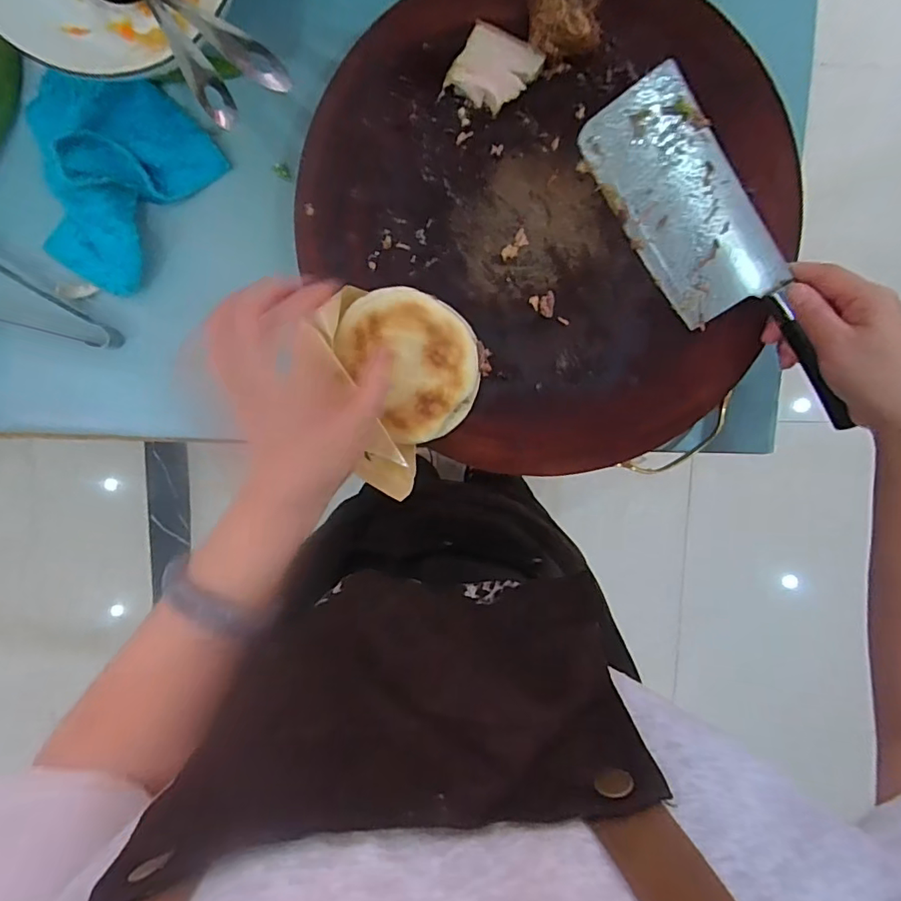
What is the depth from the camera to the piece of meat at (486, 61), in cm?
38.9
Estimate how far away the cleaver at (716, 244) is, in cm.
40.5
